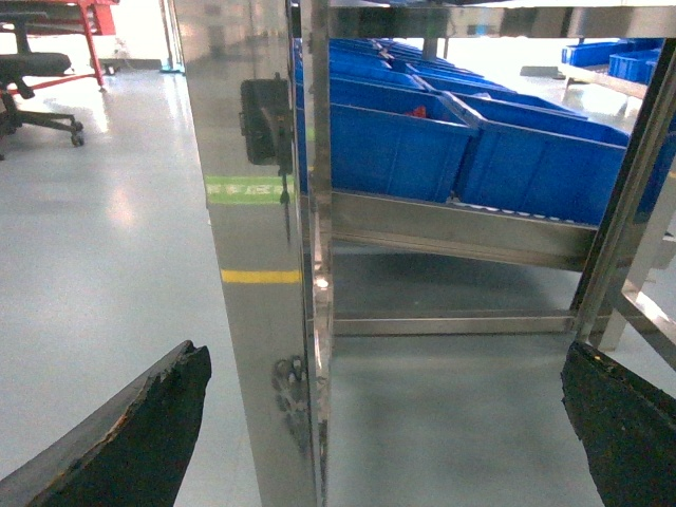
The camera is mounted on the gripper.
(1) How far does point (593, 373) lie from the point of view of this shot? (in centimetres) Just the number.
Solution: 8.9
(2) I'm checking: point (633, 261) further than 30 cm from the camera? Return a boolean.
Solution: True
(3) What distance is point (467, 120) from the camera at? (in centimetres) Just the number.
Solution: 86.1
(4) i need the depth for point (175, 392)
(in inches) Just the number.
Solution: 3.3
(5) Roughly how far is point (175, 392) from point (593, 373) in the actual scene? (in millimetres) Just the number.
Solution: 86
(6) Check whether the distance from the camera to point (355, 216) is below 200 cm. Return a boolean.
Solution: True
